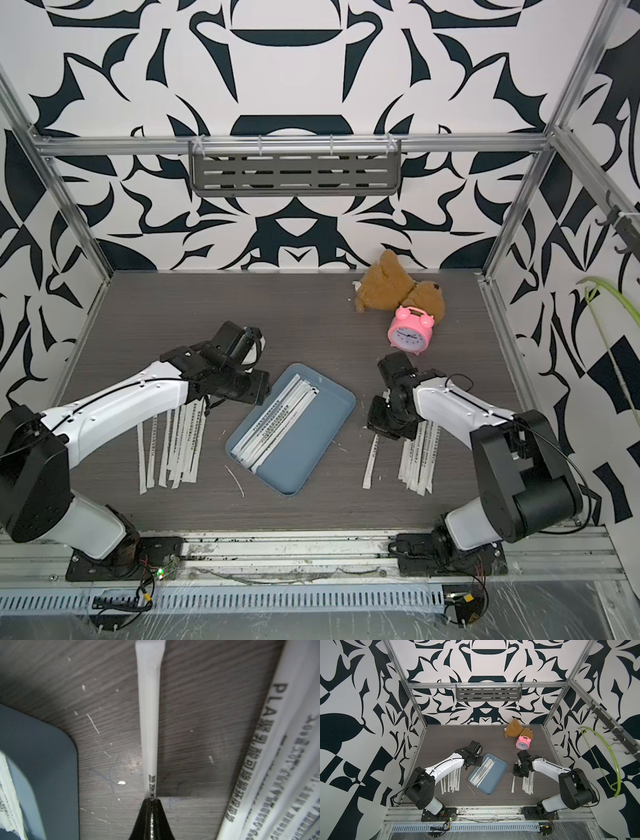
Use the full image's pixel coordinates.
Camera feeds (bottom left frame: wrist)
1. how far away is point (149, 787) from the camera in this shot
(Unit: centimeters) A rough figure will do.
9 centimeters
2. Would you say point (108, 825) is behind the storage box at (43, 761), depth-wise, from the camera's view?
yep
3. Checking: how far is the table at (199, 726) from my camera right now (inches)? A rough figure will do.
3 inches
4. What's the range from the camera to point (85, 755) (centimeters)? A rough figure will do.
11 centimeters
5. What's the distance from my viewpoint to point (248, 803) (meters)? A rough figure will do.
0.08 meters
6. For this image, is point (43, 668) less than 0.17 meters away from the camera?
yep
